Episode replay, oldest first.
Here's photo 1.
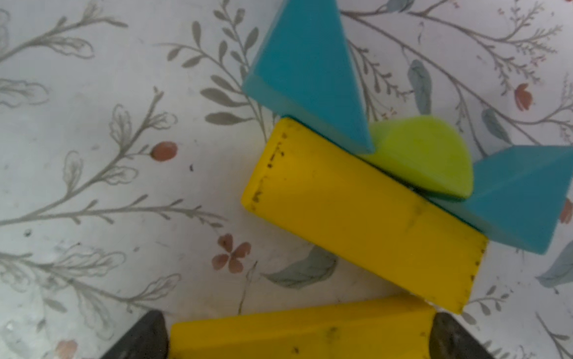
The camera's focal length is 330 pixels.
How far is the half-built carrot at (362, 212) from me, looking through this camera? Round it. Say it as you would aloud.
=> eleven centimetres
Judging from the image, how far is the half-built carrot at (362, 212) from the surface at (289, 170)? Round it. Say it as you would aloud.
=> three centimetres
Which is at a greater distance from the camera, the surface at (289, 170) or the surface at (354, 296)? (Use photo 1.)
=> the surface at (354, 296)
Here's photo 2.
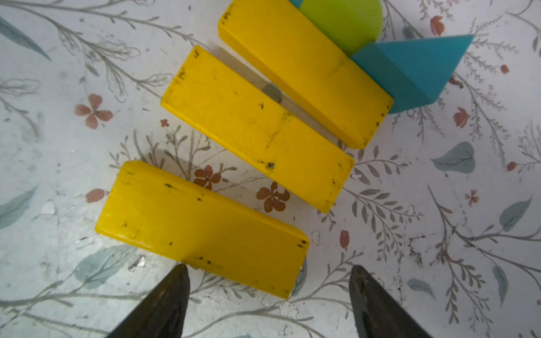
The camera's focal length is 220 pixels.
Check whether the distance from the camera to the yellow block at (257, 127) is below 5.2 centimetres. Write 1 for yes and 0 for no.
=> 0
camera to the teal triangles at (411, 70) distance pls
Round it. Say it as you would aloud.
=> ten centimetres
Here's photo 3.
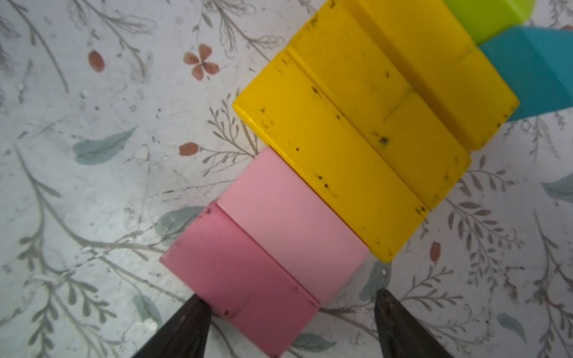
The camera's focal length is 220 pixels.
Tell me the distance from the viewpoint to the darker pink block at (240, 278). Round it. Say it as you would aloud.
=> nine centimetres
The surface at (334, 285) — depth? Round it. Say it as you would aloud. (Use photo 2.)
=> thirteen centimetres
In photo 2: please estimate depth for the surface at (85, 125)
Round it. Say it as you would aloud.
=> ten centimetres
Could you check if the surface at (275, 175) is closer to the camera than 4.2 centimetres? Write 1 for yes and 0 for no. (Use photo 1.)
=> 0
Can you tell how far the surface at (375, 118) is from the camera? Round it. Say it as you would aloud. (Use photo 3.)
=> nine centimetres
